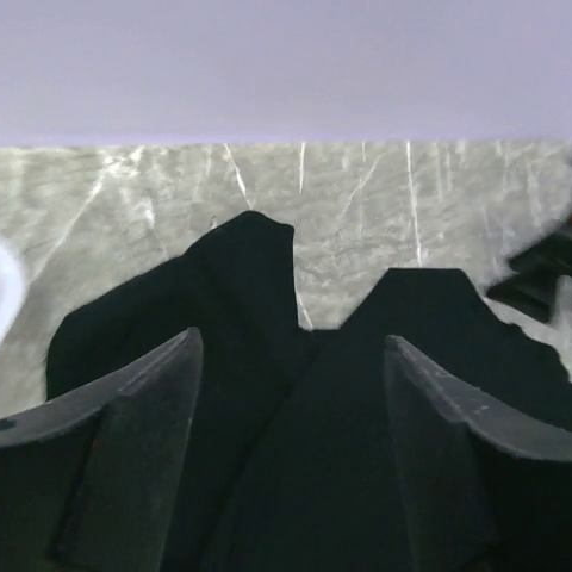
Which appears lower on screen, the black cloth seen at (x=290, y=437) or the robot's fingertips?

The black cloth seen at (x=290, y=437).

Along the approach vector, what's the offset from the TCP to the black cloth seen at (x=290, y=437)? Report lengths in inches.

3.3 in.

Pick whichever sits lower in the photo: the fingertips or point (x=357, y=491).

Point (x=357, y=491).

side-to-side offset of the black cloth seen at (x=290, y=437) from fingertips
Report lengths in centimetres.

1.4 cm left.

